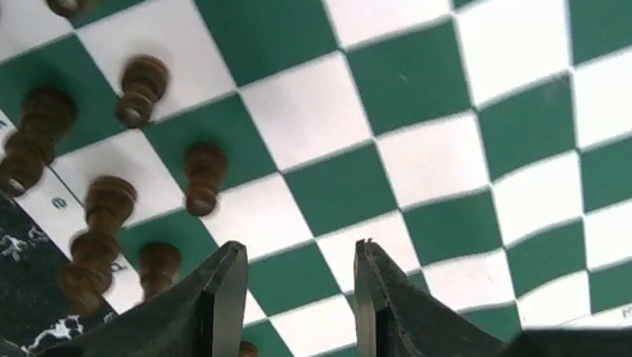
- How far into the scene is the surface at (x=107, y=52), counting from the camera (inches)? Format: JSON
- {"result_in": 6.8}
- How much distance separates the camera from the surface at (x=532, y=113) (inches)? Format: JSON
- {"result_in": 7.9}
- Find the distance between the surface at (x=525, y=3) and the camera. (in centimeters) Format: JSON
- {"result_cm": 17.6}
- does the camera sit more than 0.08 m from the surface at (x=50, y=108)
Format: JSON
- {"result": true}
